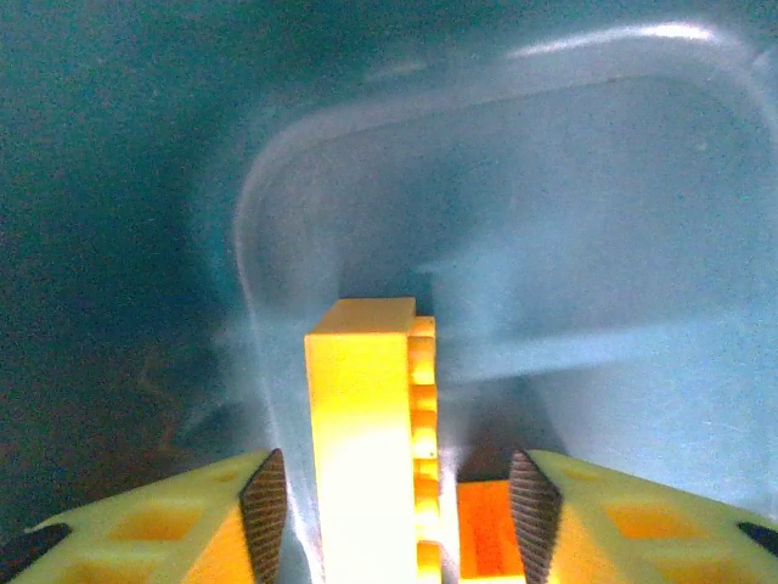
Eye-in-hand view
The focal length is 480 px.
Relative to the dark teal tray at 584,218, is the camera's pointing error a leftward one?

Yes

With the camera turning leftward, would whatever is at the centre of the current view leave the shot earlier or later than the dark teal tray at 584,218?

Later

